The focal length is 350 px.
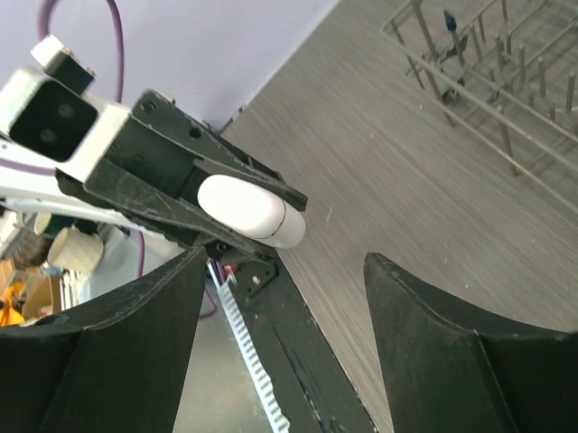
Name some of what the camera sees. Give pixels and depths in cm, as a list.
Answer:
- case (251, 210): 15.6 cm

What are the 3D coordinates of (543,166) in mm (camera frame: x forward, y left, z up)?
(362, -262, 51)

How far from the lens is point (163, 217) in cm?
19.9

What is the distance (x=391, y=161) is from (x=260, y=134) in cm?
26.4

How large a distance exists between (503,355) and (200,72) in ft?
2.376

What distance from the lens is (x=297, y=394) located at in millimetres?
443

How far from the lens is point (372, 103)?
1.689ft

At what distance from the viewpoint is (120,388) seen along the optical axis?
7.6 cm

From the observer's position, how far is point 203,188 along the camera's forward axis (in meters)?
0.175

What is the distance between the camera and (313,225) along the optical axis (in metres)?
0.510

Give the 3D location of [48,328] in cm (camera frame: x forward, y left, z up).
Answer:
(6.1, 4.2, -2.0)

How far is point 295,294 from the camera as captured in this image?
1.611 ft

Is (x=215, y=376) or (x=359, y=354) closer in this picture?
(x=359, y=354)

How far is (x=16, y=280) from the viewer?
2.391 m

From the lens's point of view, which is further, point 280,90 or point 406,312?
point 280,90

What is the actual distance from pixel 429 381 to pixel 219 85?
0.725 metres

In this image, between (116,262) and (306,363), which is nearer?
(306,363)

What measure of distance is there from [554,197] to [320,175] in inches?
11.31
